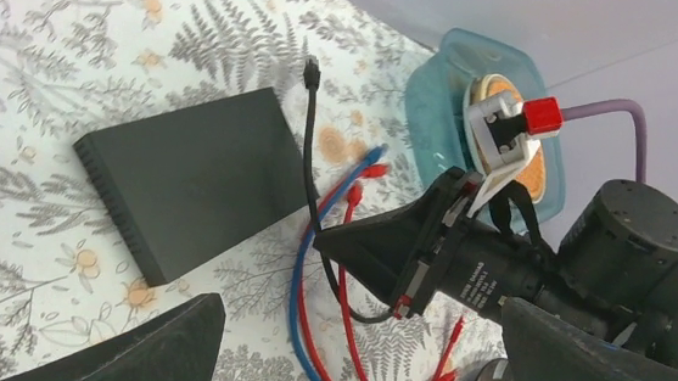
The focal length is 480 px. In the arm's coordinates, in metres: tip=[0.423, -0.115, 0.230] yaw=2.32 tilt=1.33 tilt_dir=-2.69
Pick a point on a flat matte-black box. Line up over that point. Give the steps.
Flat matte-black box: pixel (191, 179)
Where the gripper would land: (88, 349)
Offset right in the picture ≈ 0.034 m
Offset up in the picture ≈ 0.113 m
Picture right, in the arm's axes = (cos(yaw), sin(yaw)) = (cos(2.32), sin(2.32)) = (-0.681, 0.732)
Picture up, in the arm's axes = (-sin(yaw), cos(yaw)) = (-0.732, -0.681)
Move = offset right × picture right + offset up × picture up = 0.034 × (-0.681, 0.732) + 0.113 × (-0.732, -0.681) = (-0.106, -0.052) m
Goal = tip + move = (0.423, -0.115) + (-0.106, -0.052) = (0.317, -0.167) m
Distance to move = √((-0.106)² + (-0.052)²) = 0.118 m
Lined up before moving (within 0.02 m)? 0.118 ≥ 0.02, so no
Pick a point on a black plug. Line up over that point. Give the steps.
Black plug: pixel (312, 71)
Where the gripper would land: (88, 349)
Offset right in the picture ≈ 0.150 m
Offset up in the picture ≈ 0.277 m
Picture right, in the arm's axes = (cos(yaw), sin(yaw)) = (cos(2.32), sin(2.32)) = (-0.681, 0.732)
Picture up, in the arm's axes = (-sin(yaw), cos(yaw)) = (-0.732, -0.681)
Move = offset right × picture right + offset up × picture up = 0.150 × (-0.681, 0.732) + 0.277 × (-0.732, -0.681) = (-0.305, -0.079) m
Goal = tip + move = (0.423, -0.115) + (-0.305, -0.079) = (0.118, -0.194) m
Distance to move = √((-0.305)² + (-0.079)²) = 0.315 m
Lined up before moving (within 0.02 m)? 0.315 ≥ 0.02, so no
